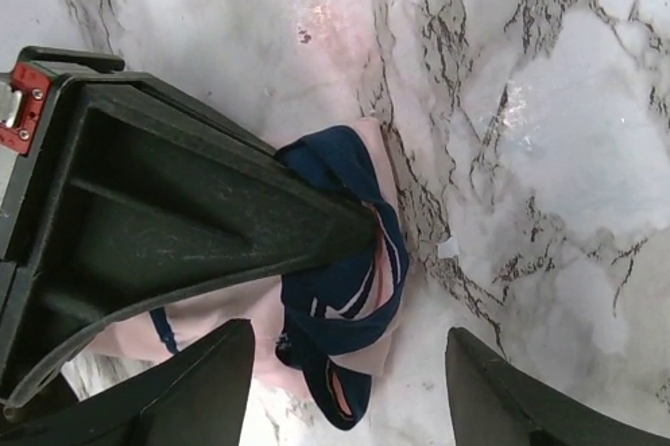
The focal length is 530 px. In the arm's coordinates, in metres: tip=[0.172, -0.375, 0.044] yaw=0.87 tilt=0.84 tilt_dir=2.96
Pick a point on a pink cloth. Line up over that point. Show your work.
Pink cloth: at (254, 301)
Where the gripper would land: (346, 340)
Gap right in the picture ≈ -0.041 m
Gap up in the picture ≈ 0.006 m
Picture right, in the arm's axes = (cos(yaw), sin(yaw)) = (cos(0.87), sin(0.87)) = (0.645, 0.764)
Picture up, in the arm's axes = (-sin(yaw), cos(yaw)) = (-0.764, 0.645)
Move = gap right × picture right + gap up × picture up = -0.041 × (0.645, 0.764) + 0.006 × (-0.764, 0.645) = (-0.031, -0.027) m
New position = tip + move = (0.172, -0.375) + (-0.031, -0.027) = (0.141, -0.402) m
Length of the move = √((-0.031)² + (-0.027)²) = 0.041 m
Lined up before moving (within 0.02 m)? 0.041 ≥ 0.02, so no
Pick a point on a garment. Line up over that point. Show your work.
Garment: at (324, 322)
Where the gripper would land: (346, 340)
Gap right in the picture ≈ -0.006 m
Gap up in the picture ≈ 0.005 m
Picture right, in the arm's axes = (cos(yaw), sin(yaw)) = (cos(0.87), sin(0.87)) = (0.645, 0.764)
Picture up, in the arm's axes = (-sin(yaw), cos(yaw)) = (-0.764, 0.645)
Move = gap right × picture right + gap up × picture up = -0.006 × (0.645, 0.764) + 0.005 × (-0.764, 0.645) = (-0.008, -0.001) m
New position = tip + move = (0.172, -0.375) + (-0.008, -0.001) = (0.164, -0.376) m
Length of the move = √((-0.008)² + (-0.001)²) = 0.008 m
Lined up before moving (within 0.02 m)? 0.008 < 0.02, so yes
